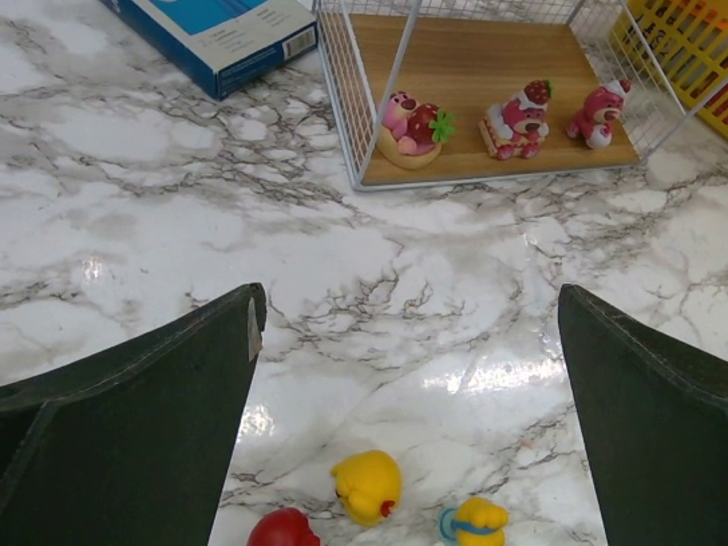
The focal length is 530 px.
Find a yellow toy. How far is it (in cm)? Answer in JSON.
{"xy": [367, 475], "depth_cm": 28.4}
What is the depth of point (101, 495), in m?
0.077
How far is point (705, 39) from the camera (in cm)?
54.4
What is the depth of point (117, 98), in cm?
40.0
